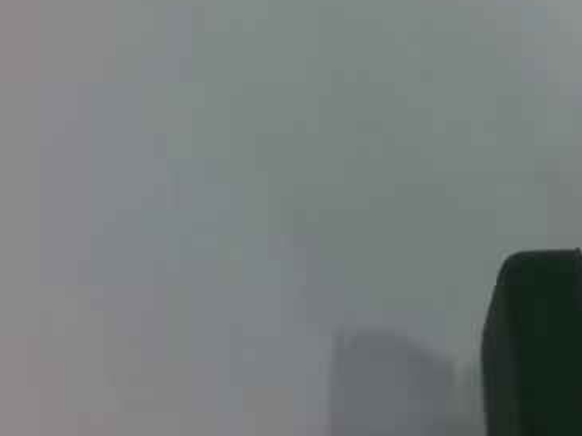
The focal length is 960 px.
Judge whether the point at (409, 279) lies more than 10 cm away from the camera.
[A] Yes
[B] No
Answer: [A] Yes
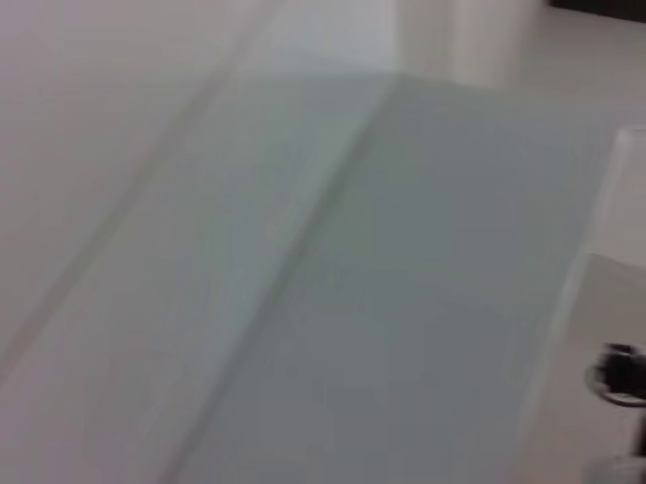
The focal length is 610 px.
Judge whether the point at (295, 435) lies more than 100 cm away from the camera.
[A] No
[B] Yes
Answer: [A] No
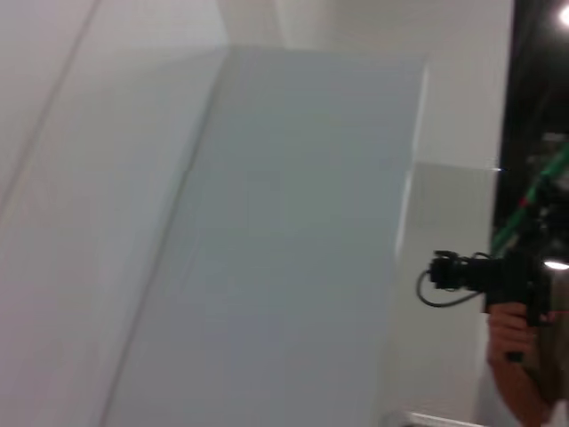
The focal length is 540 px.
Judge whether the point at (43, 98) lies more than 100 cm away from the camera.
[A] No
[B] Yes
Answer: [A] No
